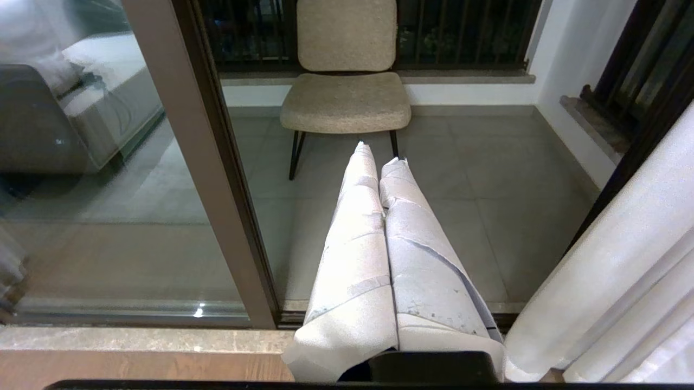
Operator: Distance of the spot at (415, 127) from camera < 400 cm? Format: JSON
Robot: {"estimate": true}
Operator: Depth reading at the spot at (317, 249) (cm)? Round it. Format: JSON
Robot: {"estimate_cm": 152}
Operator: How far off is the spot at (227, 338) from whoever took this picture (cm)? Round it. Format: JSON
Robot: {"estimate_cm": 118}
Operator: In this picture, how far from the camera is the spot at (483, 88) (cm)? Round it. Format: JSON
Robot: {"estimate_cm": 215}
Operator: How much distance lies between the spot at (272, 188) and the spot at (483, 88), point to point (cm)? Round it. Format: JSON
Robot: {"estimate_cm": 141}
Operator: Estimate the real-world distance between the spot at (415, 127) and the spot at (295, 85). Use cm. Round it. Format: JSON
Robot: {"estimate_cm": 76}
